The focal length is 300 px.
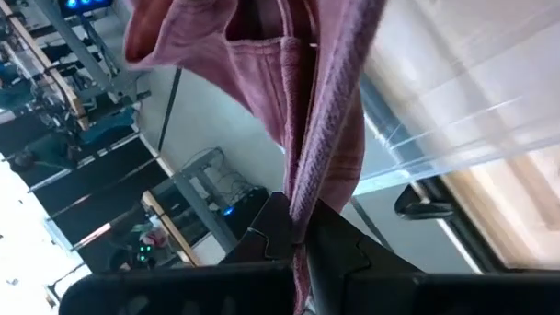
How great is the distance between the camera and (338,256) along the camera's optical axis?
6.5 centimetres

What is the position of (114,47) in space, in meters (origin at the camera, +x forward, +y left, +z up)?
(3.410, 1.902, 1.261)

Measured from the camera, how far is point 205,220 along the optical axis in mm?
2939

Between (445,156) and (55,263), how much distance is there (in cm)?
447.9

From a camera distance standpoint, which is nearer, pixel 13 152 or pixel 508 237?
pixel 508 237

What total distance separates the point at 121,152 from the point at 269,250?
470.0 centimetres

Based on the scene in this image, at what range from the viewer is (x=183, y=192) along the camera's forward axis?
2.976 meters

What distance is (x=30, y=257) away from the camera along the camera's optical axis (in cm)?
347.2

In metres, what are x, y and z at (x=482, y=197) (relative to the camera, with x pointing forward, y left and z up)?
(0.342, -0.235, -0.047)

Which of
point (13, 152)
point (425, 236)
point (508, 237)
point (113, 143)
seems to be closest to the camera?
point (508, 237)

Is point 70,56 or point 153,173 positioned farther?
point 153,173

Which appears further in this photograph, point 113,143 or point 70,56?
point 113,143

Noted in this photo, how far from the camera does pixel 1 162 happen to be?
11.868ft

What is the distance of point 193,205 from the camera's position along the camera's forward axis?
9.715 feet

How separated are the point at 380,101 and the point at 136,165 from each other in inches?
173.86

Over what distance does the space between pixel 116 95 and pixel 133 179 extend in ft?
3.845

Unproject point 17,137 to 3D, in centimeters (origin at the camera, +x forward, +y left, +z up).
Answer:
(362.8, 321.3, 24.2)

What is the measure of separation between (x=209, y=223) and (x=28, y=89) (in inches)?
109.67

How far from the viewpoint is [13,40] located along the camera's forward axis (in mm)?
3153

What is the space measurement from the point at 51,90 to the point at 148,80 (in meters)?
1.016

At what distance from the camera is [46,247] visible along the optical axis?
355.9 centimetres

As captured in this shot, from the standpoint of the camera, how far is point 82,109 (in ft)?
10.982

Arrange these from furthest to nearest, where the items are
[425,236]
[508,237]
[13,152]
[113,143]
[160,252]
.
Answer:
1. [113,143]
2. [13,152]
3. [160,252]
4. [425,236]
5. [508,237]
